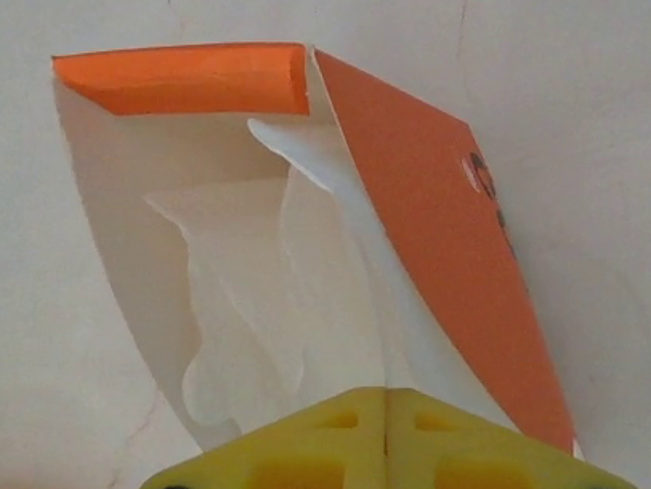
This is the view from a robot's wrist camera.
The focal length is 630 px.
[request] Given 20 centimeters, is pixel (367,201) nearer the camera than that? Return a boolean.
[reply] True
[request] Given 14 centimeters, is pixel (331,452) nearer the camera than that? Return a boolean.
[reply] True
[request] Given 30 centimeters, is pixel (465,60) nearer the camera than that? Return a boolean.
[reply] True
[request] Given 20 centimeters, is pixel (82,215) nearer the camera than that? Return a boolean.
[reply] False
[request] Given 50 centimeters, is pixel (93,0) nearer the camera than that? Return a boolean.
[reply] True
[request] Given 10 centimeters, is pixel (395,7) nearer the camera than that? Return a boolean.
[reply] False
